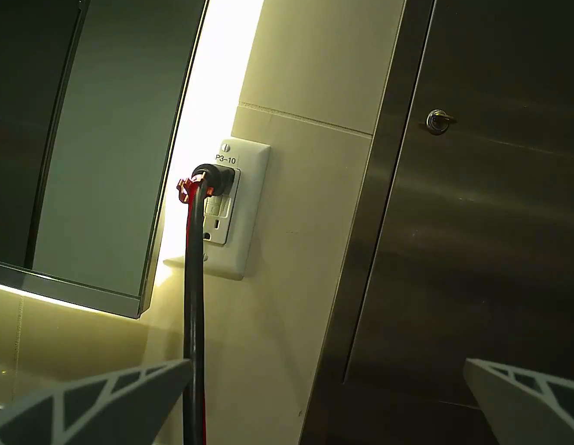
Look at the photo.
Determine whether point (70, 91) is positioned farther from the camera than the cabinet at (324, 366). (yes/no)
No
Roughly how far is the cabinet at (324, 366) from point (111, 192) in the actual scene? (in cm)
The distance is about 23.7 centimeters.
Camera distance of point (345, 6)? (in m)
Around 0.370 meters.
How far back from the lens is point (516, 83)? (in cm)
The camera is 36.8 centimeters from point (516, 83).
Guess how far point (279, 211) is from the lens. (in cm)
Its depth is about 37.8 centimeters.
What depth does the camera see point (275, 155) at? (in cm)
I'd say 37.6 centimeters.
